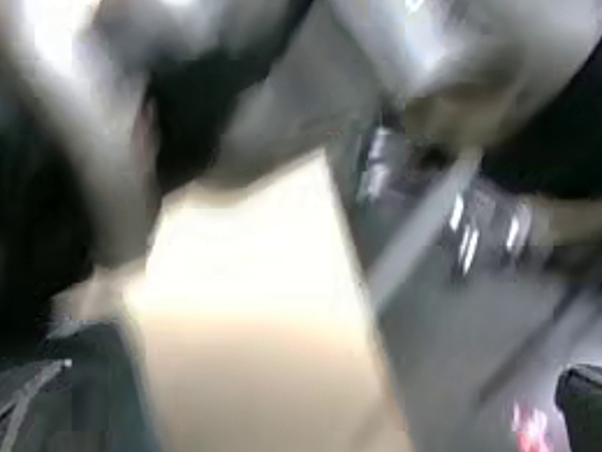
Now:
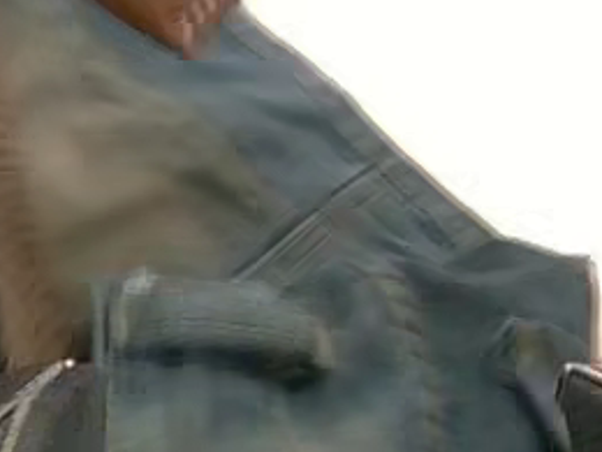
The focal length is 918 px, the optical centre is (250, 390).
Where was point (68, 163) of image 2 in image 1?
out of view
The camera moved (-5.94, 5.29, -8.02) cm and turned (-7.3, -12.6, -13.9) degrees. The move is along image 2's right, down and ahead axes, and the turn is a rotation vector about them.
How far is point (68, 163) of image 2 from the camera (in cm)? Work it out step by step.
In image 1: out of view, so can't triangulate
Depth ≈ 23.9 cm
